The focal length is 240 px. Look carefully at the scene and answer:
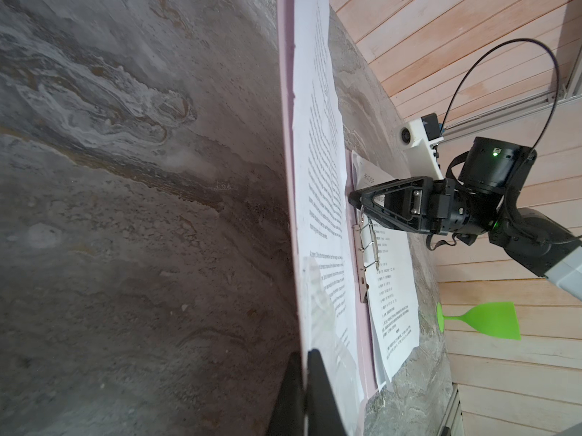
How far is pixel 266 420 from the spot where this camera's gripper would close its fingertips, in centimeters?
12.2

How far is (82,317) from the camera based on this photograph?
11.4cm

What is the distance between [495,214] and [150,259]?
0.415 metres

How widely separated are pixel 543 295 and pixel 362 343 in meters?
0.666

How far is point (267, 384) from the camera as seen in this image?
0.599 ft

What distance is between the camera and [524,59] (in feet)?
1.804

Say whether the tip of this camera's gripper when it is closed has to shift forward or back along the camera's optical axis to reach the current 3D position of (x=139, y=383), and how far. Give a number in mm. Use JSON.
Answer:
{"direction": "forward", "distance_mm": 33}

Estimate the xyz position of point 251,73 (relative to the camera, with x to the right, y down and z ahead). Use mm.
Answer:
(-35, -121, 227)

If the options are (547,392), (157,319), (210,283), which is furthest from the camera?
(547,392)

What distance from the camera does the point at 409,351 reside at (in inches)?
16.55

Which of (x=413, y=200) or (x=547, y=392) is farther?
(x=547, y=392)

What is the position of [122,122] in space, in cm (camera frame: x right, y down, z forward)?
(-9.2, -4.9, 14.1)

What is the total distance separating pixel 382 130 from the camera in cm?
50.7

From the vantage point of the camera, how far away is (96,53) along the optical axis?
0.138 metres

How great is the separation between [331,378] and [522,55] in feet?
2.572

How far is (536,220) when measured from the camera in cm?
29.5

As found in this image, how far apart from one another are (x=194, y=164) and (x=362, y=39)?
0.493 m

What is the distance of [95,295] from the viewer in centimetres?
11.9

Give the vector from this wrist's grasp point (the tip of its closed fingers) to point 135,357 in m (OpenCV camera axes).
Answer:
(-0.083, 0.013, 0.034)

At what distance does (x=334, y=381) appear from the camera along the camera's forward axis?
145 millimetres

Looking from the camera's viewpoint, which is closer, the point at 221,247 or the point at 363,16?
the point at 221,247

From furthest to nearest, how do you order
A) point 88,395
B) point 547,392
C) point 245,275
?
point 547,392 → point 245,275 → point 88,395

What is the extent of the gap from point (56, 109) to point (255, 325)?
0.160m

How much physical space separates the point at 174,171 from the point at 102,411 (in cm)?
11.8

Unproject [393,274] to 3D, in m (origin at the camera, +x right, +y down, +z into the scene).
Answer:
(0.181, 0.093, 0.418)

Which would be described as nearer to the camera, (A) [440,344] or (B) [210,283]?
(B) [210,283]

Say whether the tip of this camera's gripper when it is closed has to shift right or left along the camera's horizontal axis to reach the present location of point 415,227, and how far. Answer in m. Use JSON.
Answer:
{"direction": "right", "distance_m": 0.154}
